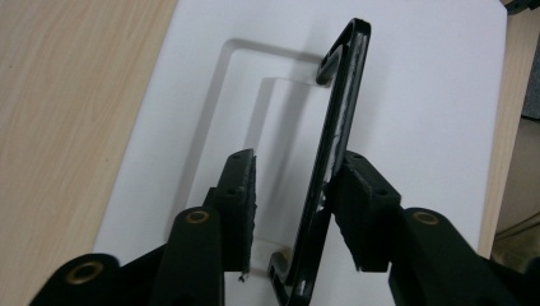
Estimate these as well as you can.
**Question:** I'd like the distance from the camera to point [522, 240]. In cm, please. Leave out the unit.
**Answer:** 35

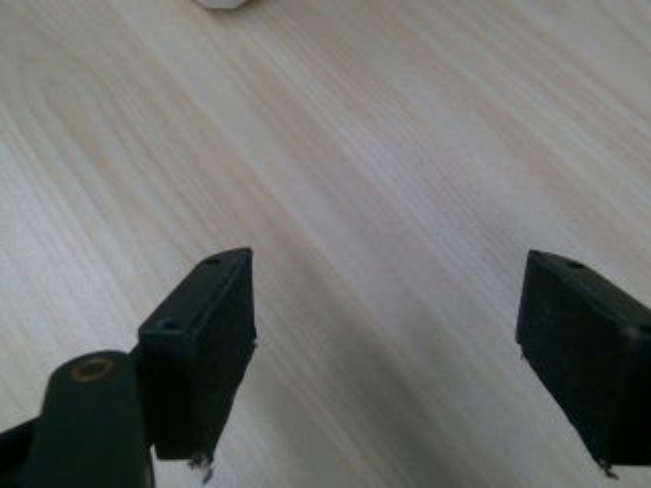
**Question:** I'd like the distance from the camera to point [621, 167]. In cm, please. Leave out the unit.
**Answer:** 15

